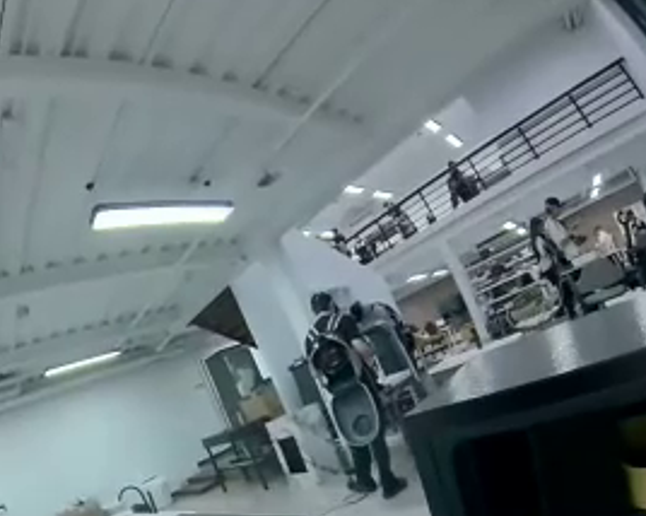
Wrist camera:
**Point 51,485 further away than point 136,148?**
yes

**Point 425,427 further away than point 71,288?**
no

**What distance is point 179,157 from the camera at? Roughly is fine.**
2.6 metres

